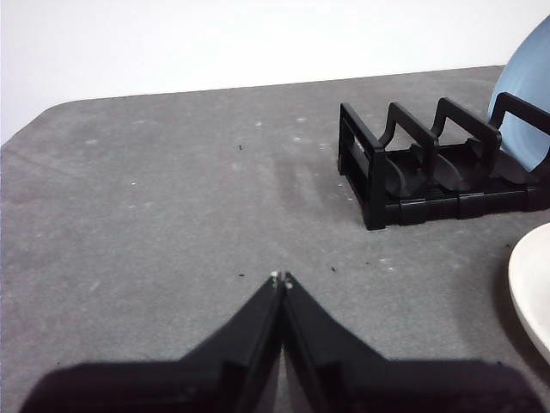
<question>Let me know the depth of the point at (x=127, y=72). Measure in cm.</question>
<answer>71.1 centimetres</answer>
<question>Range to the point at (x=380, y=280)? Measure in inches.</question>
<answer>11.6 inches</answer>
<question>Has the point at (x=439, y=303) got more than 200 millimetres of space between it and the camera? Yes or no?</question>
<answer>Yes</answer>
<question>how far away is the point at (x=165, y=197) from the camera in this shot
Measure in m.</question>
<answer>0.410 metres</answer>
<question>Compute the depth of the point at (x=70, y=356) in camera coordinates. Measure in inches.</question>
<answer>9.9 inches</answer>
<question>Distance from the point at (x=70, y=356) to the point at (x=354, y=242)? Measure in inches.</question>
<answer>8.8 inches</answer>
